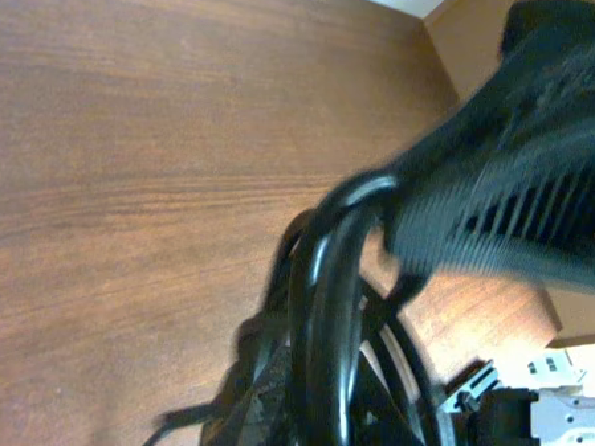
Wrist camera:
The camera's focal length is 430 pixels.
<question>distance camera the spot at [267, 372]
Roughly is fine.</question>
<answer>0.08 m</answer>
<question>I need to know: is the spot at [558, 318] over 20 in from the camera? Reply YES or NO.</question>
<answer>YES</answer>
